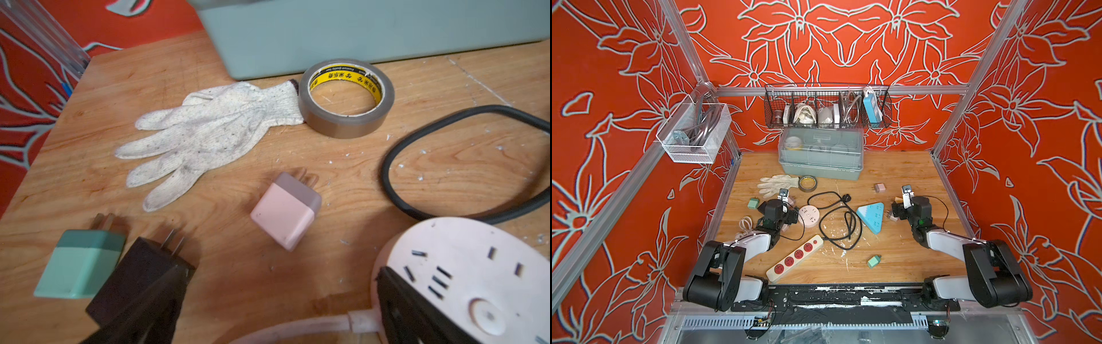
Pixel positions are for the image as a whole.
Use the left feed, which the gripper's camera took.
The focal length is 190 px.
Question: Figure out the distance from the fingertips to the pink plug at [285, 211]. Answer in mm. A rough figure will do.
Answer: roughly 54 mm

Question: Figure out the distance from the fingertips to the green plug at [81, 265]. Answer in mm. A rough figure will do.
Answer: roughly 162 mm

